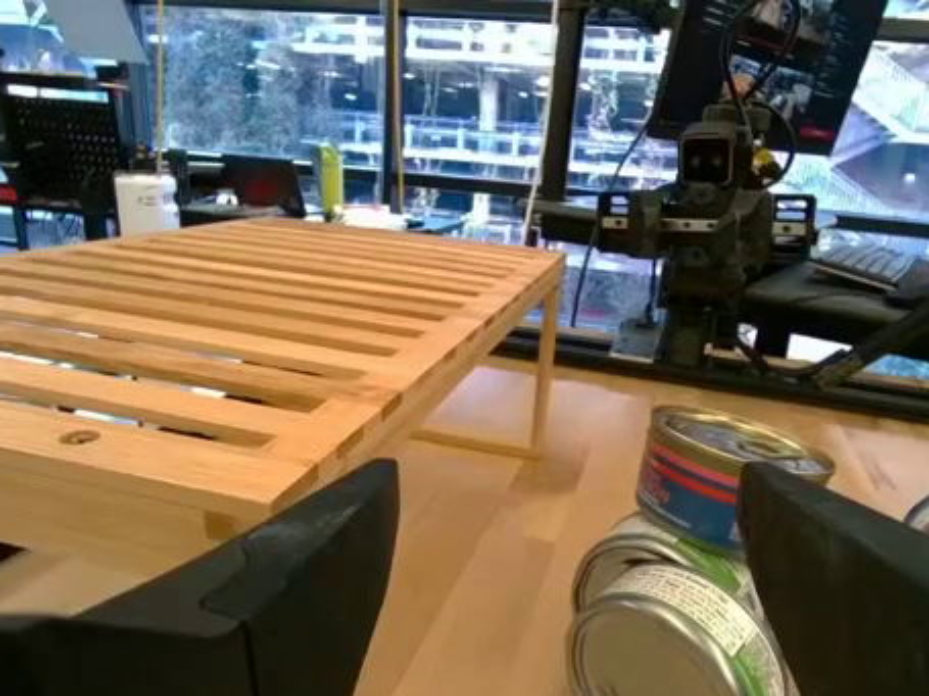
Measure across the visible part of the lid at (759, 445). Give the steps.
Actual span ≈ 7.9 cm
Opposite edges: (651, 422), (831, 461)
Span in pixels = √((831 - 651)² + (461 - 422)²) = 184 px
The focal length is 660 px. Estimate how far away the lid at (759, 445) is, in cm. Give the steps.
Depth = focal length × actual span / span in pixels = 660 × 7.9 / 184 = 28.3 cm
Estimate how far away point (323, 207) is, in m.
2.464
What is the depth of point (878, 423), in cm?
68.3
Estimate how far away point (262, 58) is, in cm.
325.1
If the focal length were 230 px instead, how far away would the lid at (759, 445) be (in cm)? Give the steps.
Depth = focal length × actual span / span in pixels = 230 × 7.9 / 184 = 9.9 cm
